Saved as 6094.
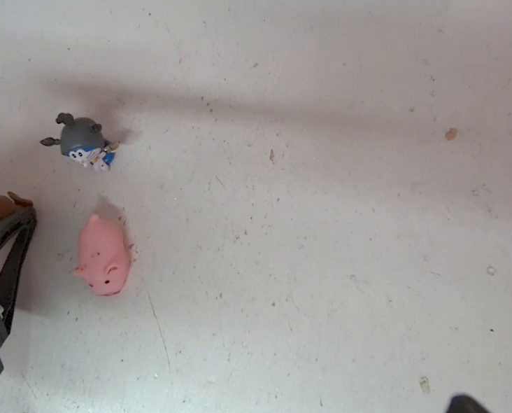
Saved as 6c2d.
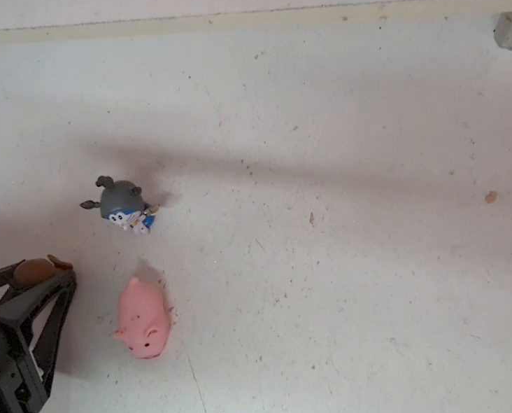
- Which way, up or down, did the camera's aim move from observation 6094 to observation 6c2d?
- Up
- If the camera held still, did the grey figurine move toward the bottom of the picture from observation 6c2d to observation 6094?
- No
